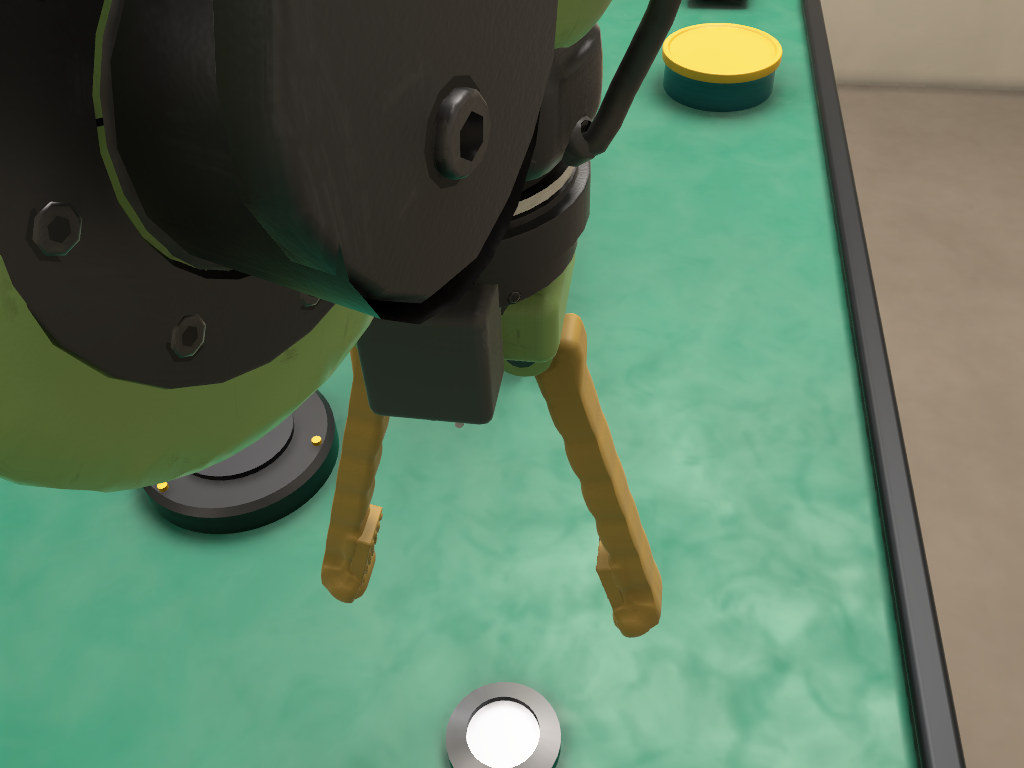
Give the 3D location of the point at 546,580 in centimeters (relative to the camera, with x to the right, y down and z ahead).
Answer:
(1.9, 11.0, 51.9)

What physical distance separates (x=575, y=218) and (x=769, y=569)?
35.5 cm

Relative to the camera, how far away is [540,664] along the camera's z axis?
1.584 feet

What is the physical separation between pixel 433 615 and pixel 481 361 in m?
0.32

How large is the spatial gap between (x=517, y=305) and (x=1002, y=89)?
261.8 centimetres

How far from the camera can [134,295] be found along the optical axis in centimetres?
9.4

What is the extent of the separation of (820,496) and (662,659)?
14.9 cm

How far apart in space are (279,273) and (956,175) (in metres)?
2.33

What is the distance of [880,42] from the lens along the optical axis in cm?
236.0

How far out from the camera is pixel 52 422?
0.303 ft

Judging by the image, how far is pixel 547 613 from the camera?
0.50 m

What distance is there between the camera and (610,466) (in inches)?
11.54

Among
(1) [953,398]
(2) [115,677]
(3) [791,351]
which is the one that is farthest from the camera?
(1) [953,398]

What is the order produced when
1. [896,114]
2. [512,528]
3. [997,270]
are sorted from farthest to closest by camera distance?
[896,114] > [997,270] > [512,528]

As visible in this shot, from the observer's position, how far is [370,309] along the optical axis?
3.50 inches

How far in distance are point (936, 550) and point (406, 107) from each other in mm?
1494

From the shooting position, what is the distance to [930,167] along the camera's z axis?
2149 mm

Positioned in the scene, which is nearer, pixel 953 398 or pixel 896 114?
pixel 953 398

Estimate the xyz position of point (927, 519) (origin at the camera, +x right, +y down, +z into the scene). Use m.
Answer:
(0.647, 0.211, 1.439)

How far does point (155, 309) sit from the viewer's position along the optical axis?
0.10 meters

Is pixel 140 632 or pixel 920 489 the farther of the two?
pixel 920 489

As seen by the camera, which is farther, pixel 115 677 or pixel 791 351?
pixel 791 351

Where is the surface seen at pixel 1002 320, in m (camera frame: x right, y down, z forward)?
(0.935, -0.121, 1.762)
